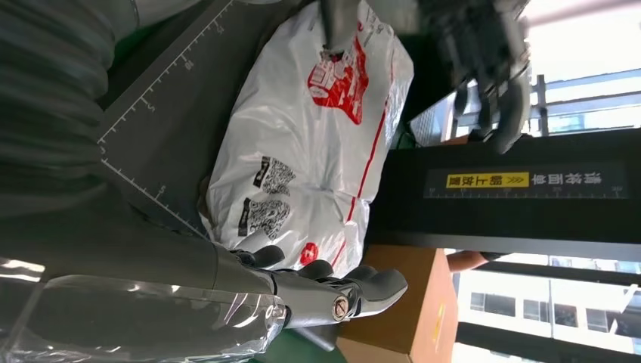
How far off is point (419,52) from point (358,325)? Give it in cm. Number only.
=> 54.5
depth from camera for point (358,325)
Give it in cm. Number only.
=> 39.7
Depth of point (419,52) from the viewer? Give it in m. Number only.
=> 0.668
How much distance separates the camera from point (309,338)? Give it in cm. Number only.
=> 35.1
